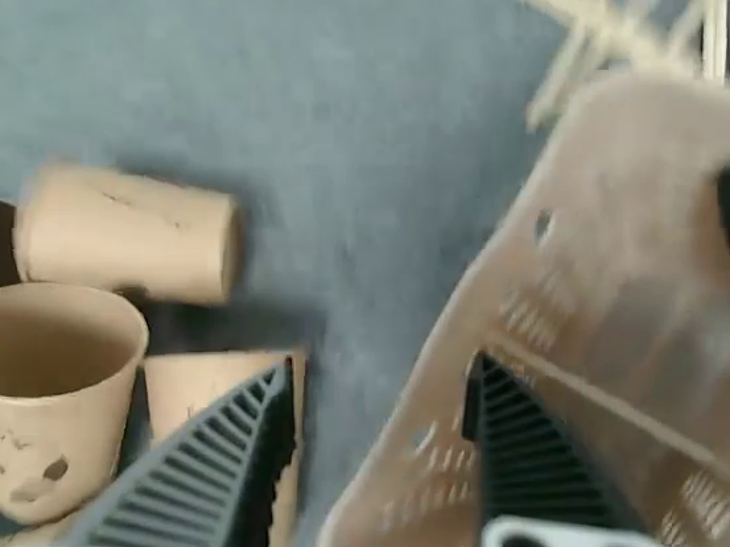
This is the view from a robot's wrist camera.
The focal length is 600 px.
Question: What's the range from the camera to the surface at (130, 199), in cm? Digits only.
Answer: 24.5

Question: Checking: how far is the paper cups at (45, 376) from my camera right now, in cm? Digits only.
Answer: 24.7

Question: From the camera's viewpoint, is the surface at (413, 232) closer in than the surface at (149, 506)?
Answer: no

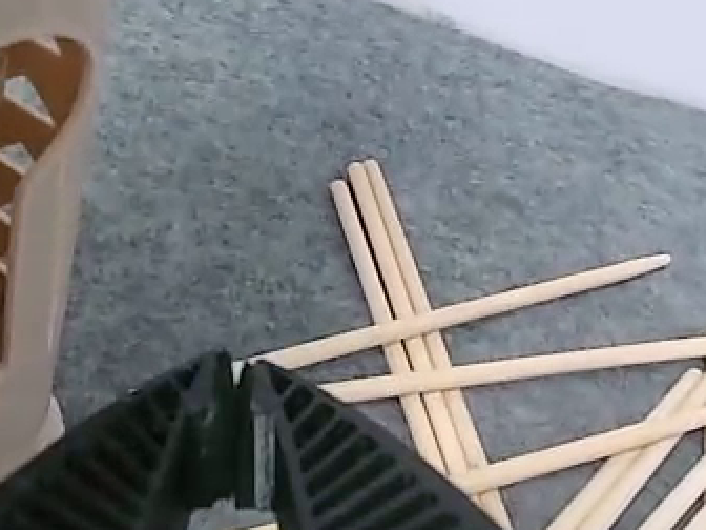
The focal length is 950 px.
Question: What's the range from the camera to the chopsticks at (538, 367), in cm? Digits only.
Answer: 30.0

Question: Checking: how far is the surface at (120, 480) from my camera right now, in cm? Digits only.
Answer: 10.5

Question: From the camera's viewpoint, is the surface at (435, 295) closer in than the surface at (393, 516)?
Answer: no

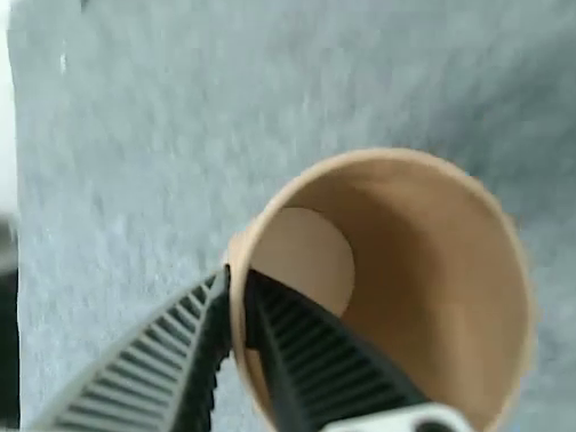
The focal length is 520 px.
Question: What's the range from the camera to the brown paper cup at (408, 276), in cm? Digits only.
Answer: 17.4

Question: Checking: how far is the surface at (477, 392) from my camera right now, in cm? Digits only.
Answer: 14.2

Question: From the camera's viewpoint, is the surface at (416, 96) closer in than the surface at (61, 285)?
Answer: yes

